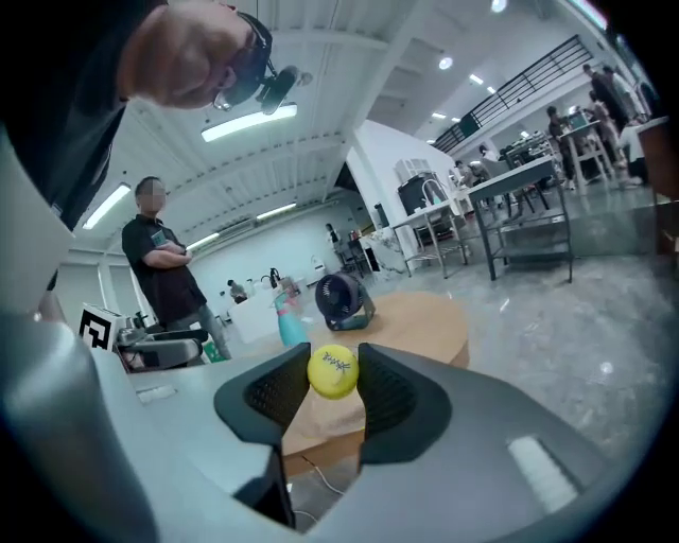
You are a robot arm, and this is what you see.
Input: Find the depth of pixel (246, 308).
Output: 2055 mm.
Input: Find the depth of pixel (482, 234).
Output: 1032 mm.
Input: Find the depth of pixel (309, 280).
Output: 4983 mm.
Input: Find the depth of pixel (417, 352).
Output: 278 mm.
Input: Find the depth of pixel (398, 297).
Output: 567 mm.
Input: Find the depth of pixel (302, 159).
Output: 3002 mm.
